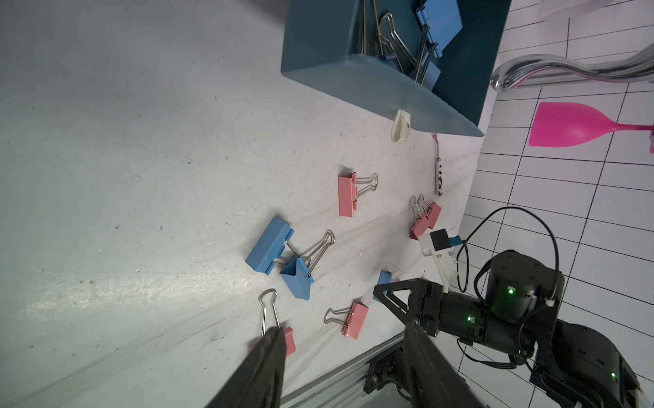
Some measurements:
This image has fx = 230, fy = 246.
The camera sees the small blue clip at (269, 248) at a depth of 0.229 m.
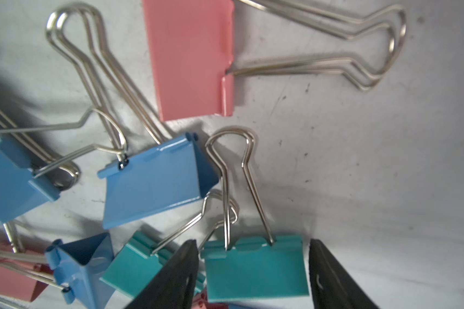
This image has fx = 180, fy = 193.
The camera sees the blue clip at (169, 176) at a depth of 0.075 m.
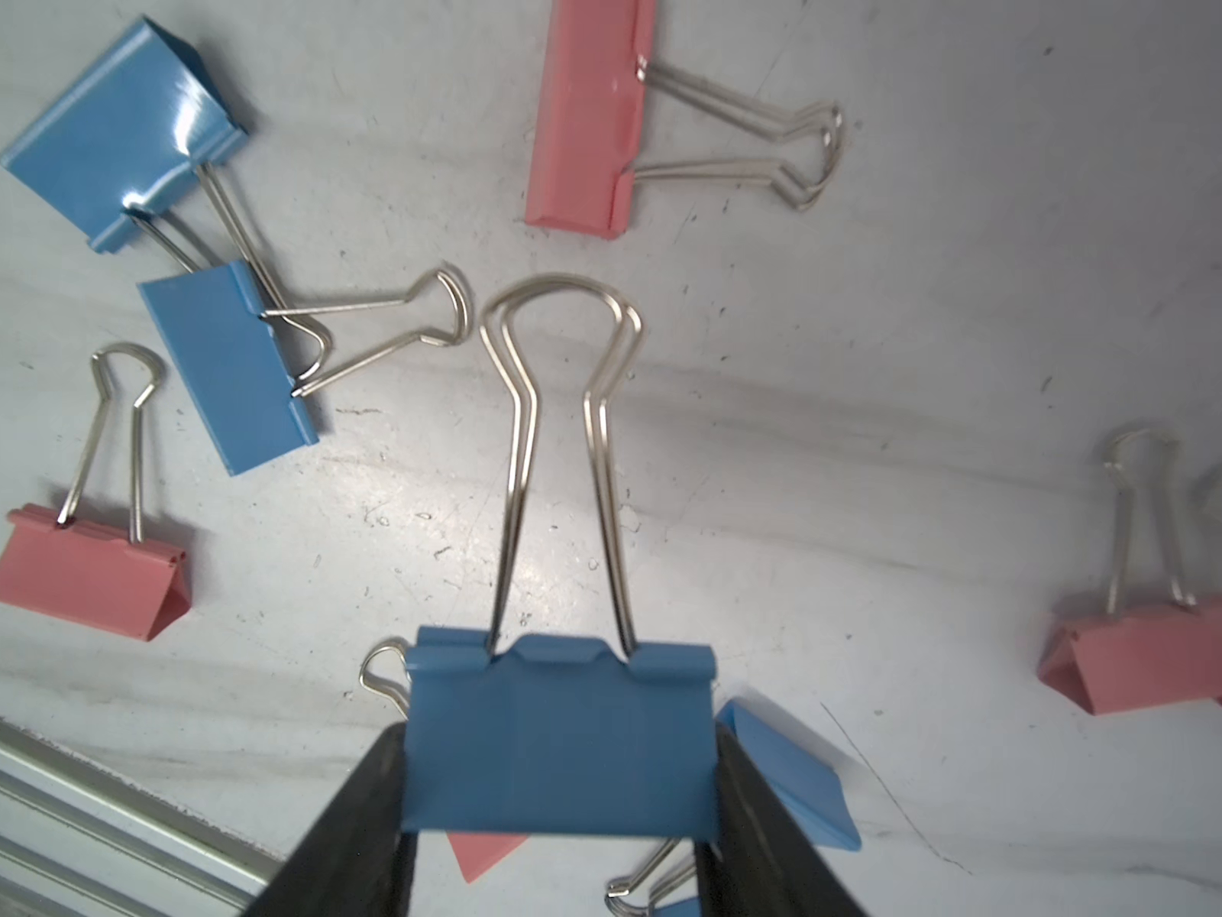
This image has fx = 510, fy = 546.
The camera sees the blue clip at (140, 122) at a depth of 0.126 m.
